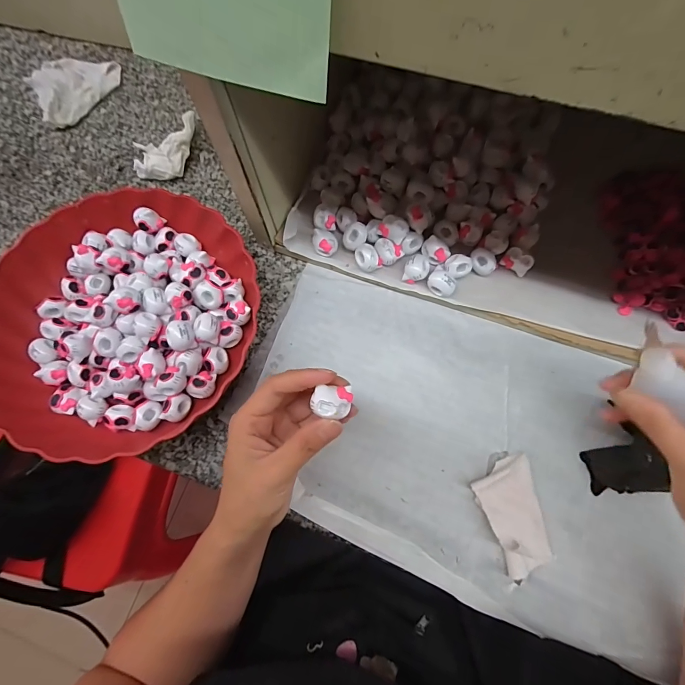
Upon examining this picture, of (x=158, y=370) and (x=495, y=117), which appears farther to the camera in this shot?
(x=495, y=117)

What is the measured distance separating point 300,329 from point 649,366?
25.8 cm

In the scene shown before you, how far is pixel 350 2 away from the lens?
0.460ft

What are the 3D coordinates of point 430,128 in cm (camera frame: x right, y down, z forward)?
(8.7, -21.0, 35.6)

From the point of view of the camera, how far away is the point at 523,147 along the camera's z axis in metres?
0.369

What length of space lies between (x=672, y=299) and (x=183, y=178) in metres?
0.508

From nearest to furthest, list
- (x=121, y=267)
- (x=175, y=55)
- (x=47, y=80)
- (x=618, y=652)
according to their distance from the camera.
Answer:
1. (x=175, y=55)
2. (x=618, y=652)
3. (x=121, y=267)
4. (x=47, y=80)

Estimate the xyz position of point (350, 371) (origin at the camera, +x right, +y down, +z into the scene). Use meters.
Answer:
(0.008, 0.027, 0.334)

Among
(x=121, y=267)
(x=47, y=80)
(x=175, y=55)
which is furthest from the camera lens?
(x=47, y=80)

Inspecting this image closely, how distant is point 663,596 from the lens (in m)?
0.277

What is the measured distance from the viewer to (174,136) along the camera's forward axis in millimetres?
401

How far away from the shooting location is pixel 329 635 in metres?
0.309

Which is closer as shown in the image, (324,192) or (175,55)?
(175,55)

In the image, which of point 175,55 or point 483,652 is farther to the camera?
point 483,652

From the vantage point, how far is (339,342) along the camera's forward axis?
344 mm

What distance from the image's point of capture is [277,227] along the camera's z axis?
1.155 ft

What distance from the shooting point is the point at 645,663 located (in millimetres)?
266

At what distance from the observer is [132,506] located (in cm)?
56.0

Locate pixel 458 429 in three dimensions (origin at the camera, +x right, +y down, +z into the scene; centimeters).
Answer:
(10.0, 7.5, 31.3)

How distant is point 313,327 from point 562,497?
25.8 centimetres

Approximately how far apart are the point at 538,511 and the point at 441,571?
9.1cm

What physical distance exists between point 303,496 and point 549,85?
0.992 feet

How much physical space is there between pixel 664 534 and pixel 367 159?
40.9cm
